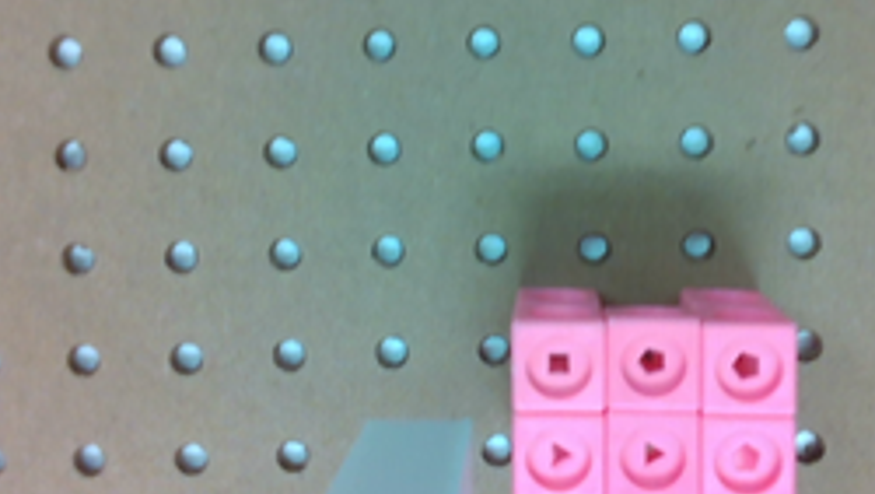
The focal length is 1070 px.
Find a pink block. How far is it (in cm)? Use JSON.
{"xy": [558, 450], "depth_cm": 22.2}
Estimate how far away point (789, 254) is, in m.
0.260
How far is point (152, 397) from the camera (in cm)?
26.6
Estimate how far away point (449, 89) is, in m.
0.259
